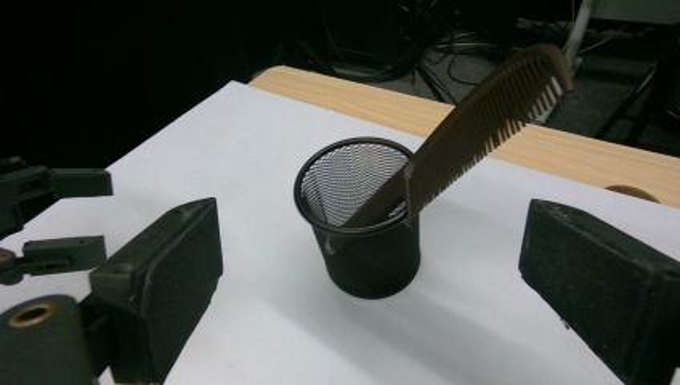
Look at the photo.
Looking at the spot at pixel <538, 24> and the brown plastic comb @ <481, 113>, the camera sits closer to the brown plastic comb @ <481, 113>.
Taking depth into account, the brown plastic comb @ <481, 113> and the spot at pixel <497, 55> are 1.771 meters apart.
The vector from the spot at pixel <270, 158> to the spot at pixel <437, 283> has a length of 0.244 meters.
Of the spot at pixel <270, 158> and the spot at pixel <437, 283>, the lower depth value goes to the spot at pixel <437, 283>.
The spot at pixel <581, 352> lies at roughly 0.232 meters from the camera.
